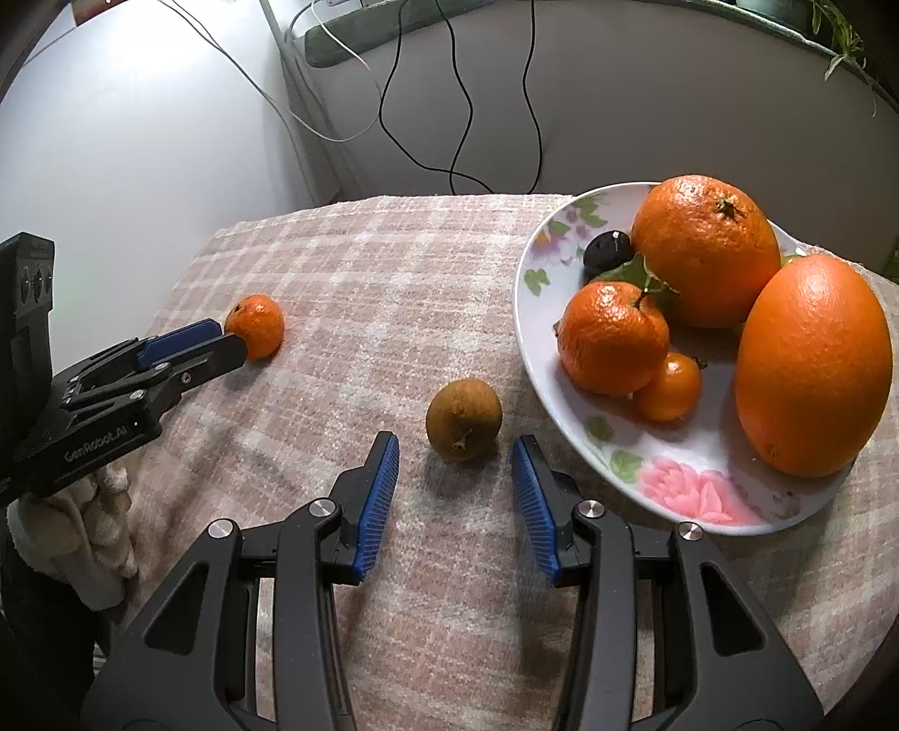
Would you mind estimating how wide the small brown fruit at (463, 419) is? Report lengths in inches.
1.1 in
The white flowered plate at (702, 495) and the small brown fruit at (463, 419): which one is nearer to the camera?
The white flowered plate
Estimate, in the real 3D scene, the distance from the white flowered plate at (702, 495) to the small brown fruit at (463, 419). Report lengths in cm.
8.4 cm
